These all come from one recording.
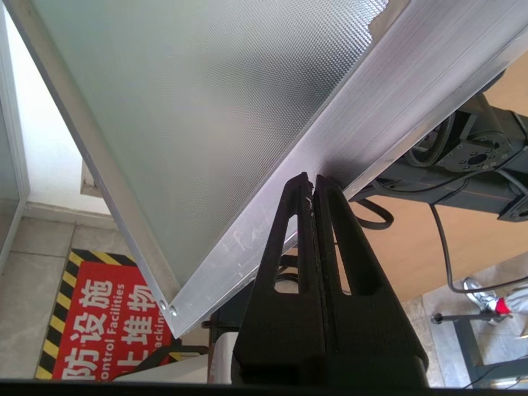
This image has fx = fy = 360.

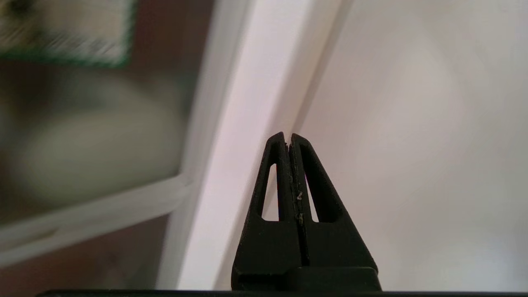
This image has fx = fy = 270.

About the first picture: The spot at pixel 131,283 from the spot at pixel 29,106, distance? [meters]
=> Looks like 0.681 meters.
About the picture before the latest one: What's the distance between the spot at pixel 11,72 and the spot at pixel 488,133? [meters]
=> Somewhere around 0.867 meters.
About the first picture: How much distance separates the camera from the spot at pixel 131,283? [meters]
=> Approximately 1.282 meters.
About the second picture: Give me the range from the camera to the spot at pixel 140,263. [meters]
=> I'd say 0.622 meters.
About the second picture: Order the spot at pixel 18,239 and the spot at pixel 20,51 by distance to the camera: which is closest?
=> The spot at pixel 20,51, by the look of it.
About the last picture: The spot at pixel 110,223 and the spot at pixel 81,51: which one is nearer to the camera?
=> Closer: the spot at pixel 81,51
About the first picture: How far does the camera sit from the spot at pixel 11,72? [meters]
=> Looks like 0.754 meters.
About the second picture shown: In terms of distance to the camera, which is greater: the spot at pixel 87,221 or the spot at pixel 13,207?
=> My answer is the spot at pixel 87,221.
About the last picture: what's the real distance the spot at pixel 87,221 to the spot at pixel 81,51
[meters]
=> The distance is about 0.293 meters.
